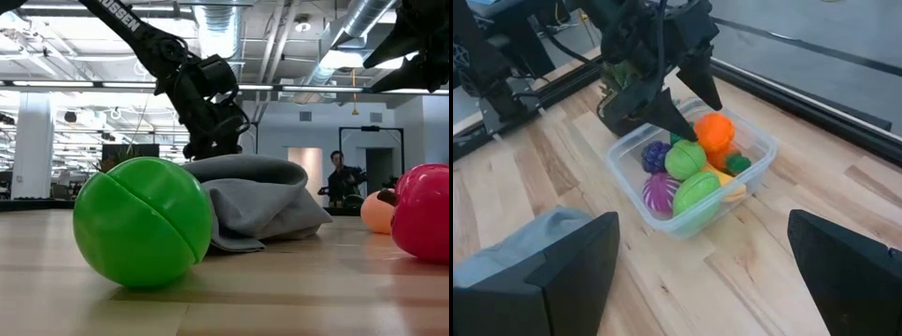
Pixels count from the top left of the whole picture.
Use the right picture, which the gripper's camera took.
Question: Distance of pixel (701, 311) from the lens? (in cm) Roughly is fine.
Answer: approximately 30 centimetres

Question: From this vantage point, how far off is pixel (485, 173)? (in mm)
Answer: approximately 570 millimetres

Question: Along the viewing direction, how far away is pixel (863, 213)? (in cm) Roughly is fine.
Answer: approximately 33 centimetres

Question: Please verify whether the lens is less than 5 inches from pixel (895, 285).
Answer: yes

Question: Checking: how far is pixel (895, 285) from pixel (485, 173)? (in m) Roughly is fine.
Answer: approximately 0.65 metres

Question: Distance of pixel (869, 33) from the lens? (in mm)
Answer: approximately 2118 millimetres

